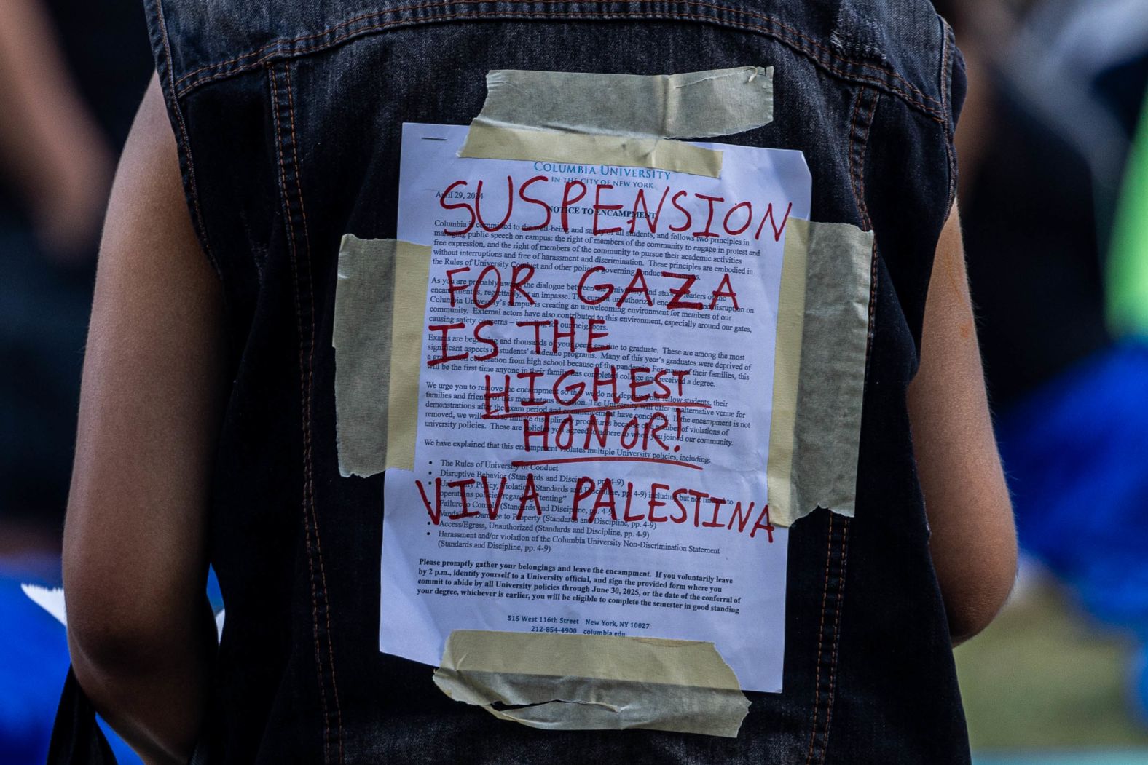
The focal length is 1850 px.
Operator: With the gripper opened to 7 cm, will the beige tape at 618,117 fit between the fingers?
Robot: yes
